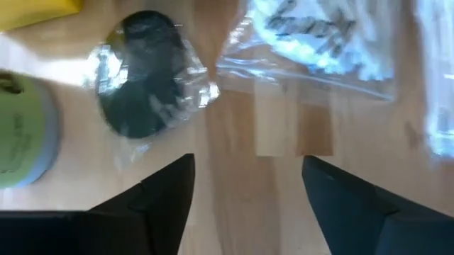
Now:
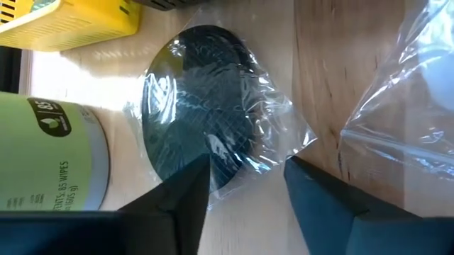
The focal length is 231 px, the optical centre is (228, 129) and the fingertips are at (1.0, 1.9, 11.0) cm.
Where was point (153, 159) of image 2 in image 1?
[108, 113]
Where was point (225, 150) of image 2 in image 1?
[159, 105]
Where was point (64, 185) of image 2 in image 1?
[19, 132]
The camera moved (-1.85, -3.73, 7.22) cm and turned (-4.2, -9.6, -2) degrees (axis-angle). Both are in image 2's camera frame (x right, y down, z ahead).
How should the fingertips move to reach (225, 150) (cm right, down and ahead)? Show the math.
Same point in image 1: (159, 105)
Lens distortion: small
Corrected for the turn = (159, 105) rotated by (4.2, 9.6, 2) degrees = (200, 87)
Shift in y = 87 - 150 = -63 px
Pixels from centre = 87 - 129 = -42 px
Depth = (focal length · move down - pixels from centre · move ahead) / shift = (231 · (-3.73) - (-42) · 7.22) / (-63) = (-861.63 - (-303.24)) / (-63) = -558.39 / (-63) = 8.9 cm
Right of the camera = (x - centre x) · depth / focal length = (225 - 228) · 8.9 / 231 = -0.1 cm
Down from the camera = (y - centre y) · depth / focal length = (150 - 129) · 8.9 / 231 = 0.8 cm
From the fingertips = (right, down, depth) - fingertips = (-0.1, 0.8, 8.9) - (1.0, 1.9, 11.0) = (-1.1, -1.1, -2.1) cm
Between the fingers? maybe
